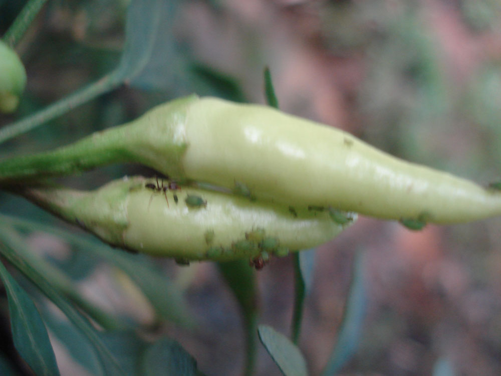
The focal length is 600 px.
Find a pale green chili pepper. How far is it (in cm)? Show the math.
Location: (183, 224)
Opposite edges: (12, 189), (333, 237)
Size in pixels = √((333 - 12)² + (237 - 189)²) = 325 px
Real size ≈ 3.1 cm
Depth = focal length · real size / size in pixels = 600 · 3.1 / 325 = 5.7 cm
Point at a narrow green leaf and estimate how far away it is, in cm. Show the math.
Location: (301, 287)
Opposite edges: (294, 342), (305, 250)
Size in pixels = √((305 - 294)² + (342 - 250)²) = 93 px
Real size ≈ 1.2 cm
Depth = focal length · real size / size in pixels = 600 · 1.2 / 93 = 7.7 cm
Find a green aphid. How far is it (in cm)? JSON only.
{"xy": [416, 222], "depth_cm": 5.5}
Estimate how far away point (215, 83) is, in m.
0.095
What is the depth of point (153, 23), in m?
0.080
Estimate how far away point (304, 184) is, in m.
0.054
